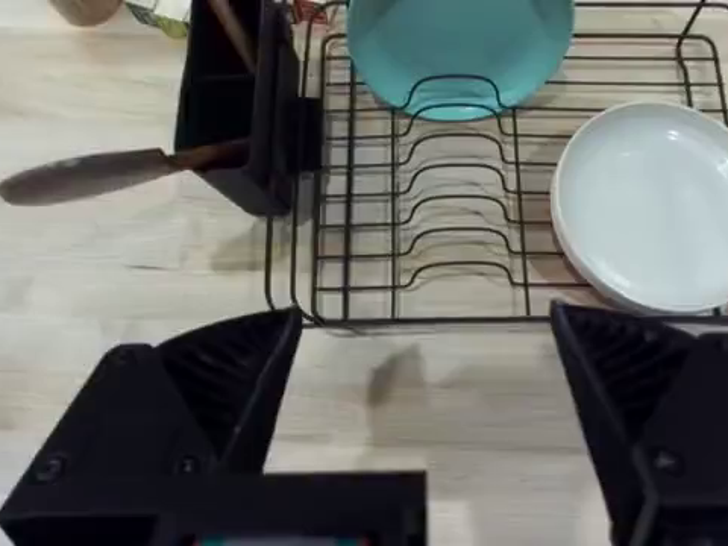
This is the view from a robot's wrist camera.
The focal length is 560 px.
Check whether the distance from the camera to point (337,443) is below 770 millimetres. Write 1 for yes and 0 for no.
1

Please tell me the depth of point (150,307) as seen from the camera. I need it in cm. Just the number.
48.4

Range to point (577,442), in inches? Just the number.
16.9

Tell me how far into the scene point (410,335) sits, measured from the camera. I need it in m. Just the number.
0.460

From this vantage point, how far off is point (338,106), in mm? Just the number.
516

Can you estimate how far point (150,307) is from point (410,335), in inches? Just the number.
8.6

